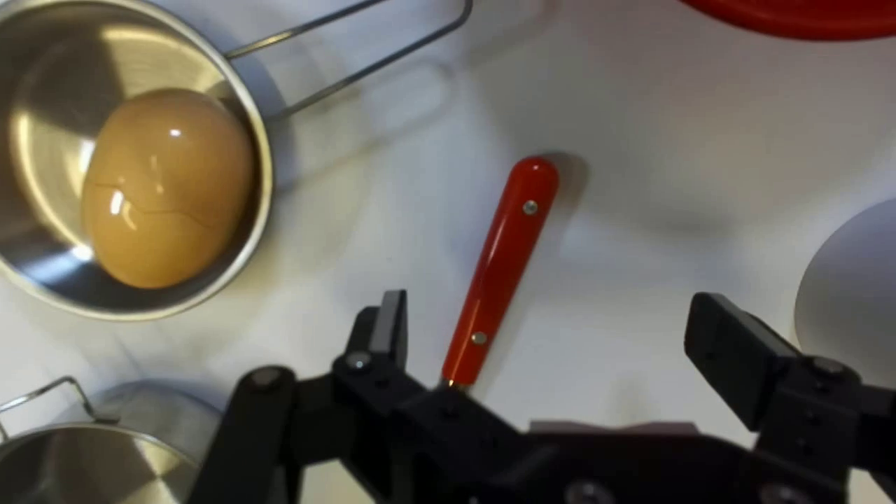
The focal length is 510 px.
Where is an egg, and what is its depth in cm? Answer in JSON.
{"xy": [169, 189], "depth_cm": 14.7}
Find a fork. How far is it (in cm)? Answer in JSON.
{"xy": [496, 274], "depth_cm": 18.6}
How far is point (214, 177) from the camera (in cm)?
15.1
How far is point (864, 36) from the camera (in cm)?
12.3
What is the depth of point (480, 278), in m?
0.188
